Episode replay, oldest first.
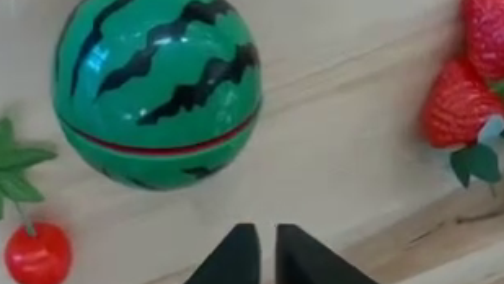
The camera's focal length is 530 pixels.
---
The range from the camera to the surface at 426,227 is 10.1 inches.
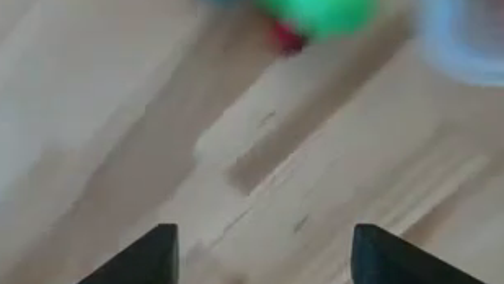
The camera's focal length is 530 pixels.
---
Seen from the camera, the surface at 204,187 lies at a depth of 13.2 inches.
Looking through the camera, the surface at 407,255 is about 3.6 inches away.
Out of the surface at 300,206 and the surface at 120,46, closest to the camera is the surface at 120,46.
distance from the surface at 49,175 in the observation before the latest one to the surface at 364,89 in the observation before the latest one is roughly 5.0 inches
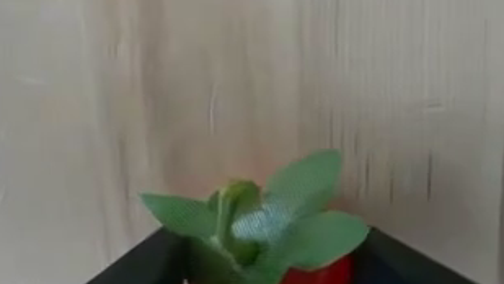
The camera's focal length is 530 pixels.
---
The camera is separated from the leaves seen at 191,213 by 3.9 inches.
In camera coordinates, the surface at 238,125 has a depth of 4.5 inches.
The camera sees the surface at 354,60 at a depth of 4.4 inches.
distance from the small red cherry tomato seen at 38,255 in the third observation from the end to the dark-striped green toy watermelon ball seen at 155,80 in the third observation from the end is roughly 3.8 inches
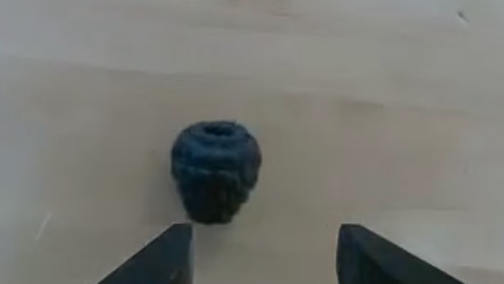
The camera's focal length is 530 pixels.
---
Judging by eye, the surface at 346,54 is 6.2 inches from the camera.
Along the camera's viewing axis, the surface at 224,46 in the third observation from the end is 12.0 inches out.
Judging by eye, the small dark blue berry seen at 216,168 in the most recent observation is 5.1 inches from the camera.
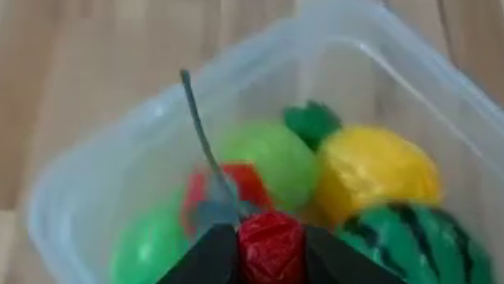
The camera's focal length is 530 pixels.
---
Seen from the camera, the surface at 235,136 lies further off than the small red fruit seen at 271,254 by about 5.0 inches.
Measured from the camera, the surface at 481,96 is 9.8 inches away.
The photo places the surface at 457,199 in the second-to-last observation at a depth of 6.4 inches.
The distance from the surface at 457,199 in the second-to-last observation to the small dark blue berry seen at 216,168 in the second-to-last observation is 3.1 inches.
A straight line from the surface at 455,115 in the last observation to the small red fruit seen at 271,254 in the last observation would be 7.2 inches long.
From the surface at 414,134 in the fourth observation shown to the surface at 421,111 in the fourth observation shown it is 0.3 inches.
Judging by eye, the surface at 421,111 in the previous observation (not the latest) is 6.3 inches from the camera.
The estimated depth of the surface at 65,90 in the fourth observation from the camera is 5.6 inches.
